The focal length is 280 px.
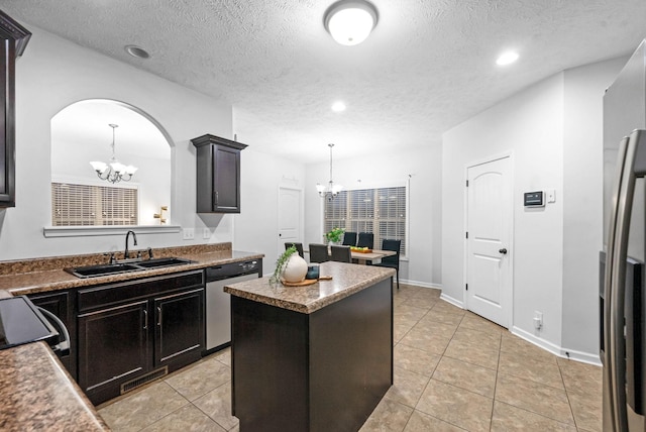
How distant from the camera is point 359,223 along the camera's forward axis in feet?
20.7

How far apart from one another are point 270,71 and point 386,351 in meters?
2.67

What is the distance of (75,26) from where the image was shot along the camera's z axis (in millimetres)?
2100

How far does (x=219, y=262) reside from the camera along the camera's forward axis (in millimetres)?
2668

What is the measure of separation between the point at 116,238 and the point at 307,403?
222cm

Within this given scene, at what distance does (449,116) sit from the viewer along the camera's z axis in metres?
3.86

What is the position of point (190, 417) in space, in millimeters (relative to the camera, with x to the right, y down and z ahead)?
(-876, 1329, 1862)

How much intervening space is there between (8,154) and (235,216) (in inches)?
143

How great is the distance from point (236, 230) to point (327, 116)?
9.15 ft

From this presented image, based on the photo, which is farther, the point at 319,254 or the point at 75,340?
the point at 319,254

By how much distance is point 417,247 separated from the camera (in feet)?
17.9

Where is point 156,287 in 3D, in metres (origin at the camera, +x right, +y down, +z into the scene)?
(-1.31, 0.56, 2.22)

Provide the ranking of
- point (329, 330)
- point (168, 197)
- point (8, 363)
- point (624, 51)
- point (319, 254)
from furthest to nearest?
point (168, 197) > point (319, 254) > point (624, 51) > point (329, 330) > point (8, 363)

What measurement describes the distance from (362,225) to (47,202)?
507 centimetres

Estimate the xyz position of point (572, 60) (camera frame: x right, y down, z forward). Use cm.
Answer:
(221, -138, 249)

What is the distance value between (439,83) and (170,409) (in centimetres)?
368

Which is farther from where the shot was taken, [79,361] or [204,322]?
[204,322]

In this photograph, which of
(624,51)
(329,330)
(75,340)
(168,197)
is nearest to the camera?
(329,330)

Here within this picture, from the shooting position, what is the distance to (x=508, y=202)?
330 centimetres

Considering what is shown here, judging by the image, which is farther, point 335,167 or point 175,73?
point 335,167

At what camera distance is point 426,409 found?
76.7 inches

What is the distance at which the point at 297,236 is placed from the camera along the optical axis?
6867 millimetres

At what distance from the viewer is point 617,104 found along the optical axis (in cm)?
92
